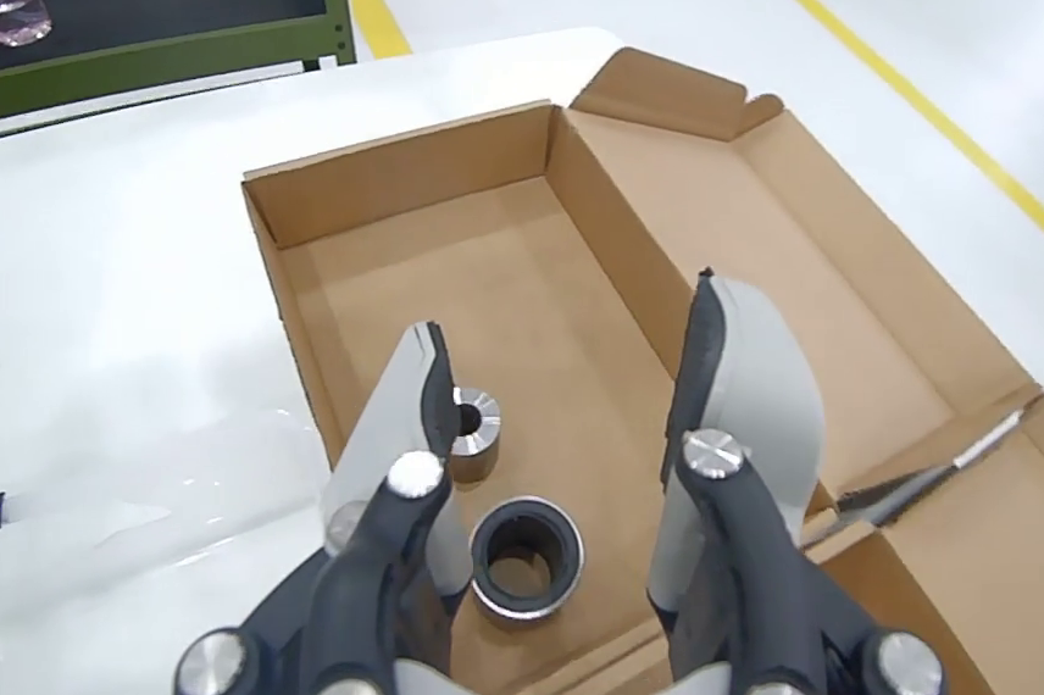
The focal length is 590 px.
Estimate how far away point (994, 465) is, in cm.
34.8
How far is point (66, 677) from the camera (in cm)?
25.9
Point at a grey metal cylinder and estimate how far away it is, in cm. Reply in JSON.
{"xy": [477, 444], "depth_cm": 29.3}
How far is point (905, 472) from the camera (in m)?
0.28
